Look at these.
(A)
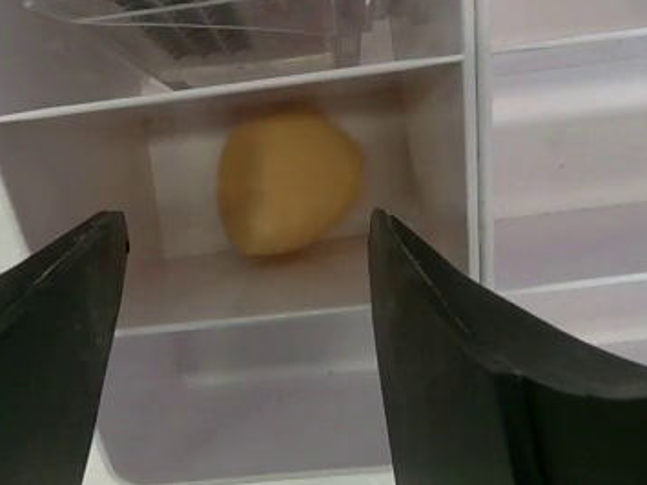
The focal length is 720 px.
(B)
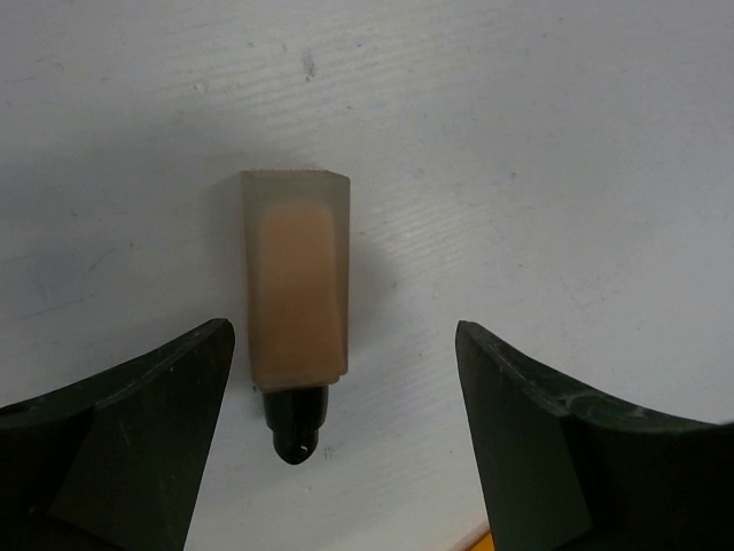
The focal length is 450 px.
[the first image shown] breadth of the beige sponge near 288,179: 5cm
